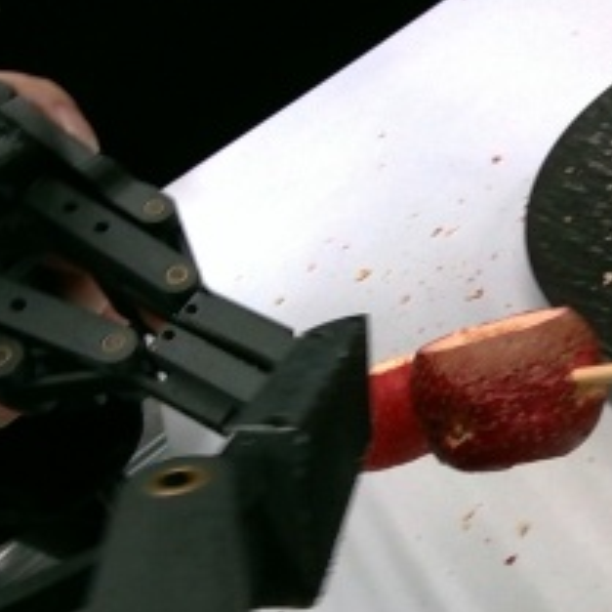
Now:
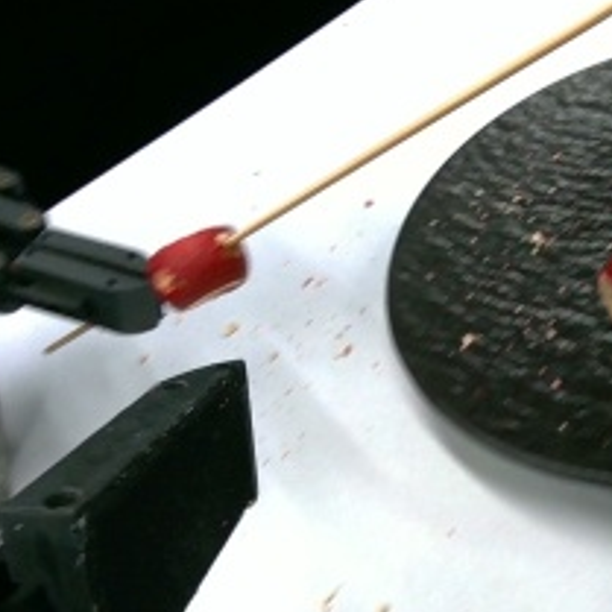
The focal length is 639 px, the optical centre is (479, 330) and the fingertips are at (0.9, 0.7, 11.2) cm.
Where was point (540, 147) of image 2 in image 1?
out of view
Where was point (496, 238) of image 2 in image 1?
out of view
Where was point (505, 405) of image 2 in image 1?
out of view
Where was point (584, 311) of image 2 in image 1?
out of view
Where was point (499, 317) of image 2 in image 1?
out of view
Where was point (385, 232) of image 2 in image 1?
[513, 185]
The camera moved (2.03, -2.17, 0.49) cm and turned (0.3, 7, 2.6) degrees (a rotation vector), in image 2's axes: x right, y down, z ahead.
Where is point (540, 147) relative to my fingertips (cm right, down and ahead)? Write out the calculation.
In image 1: out of view, so can't triangulate
Estimated depth ≈ 27.3 cm
Right of the camera = (x − centre x) × depth ÷ focal length = (540 − 479) × 27.3 ÷ 639 = 2.6 cm
Down from the camera = (y − centre y) × depth ÷ focal length = (147 − 330) × 27.3 ÷ 639 = -7.8 cm
Offset = (right, down, depth) − fingertips = (2.6, -7.8, 27.3) − (0.9, 0.7, 11.2) = (1.7, -8.5, 16.1) cm
Would the fingertips close on that exact spot? no
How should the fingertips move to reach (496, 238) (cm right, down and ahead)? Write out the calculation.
In image 1: out of view, so can't triangulate
Estimated depth ≈ 25.0 cm
Right of the camera = (x − centre x) × depth ÷ focal length = (496 − 479) × 25.0 ÷ 639 = 0.7 cm
Down from the camera = (y − centre y) × depth ÷ focal length = (238 − 330) × 25.0 ÷ 639 = -3.6 cm
Offset = (right, down, depth) − fingertips = (0.7, -3.6, 25.0) − (0.9, 0.7, 11.2) = (-0.2, -4.3, 13.8) cm
Would the fingertips close on that exact spot? no
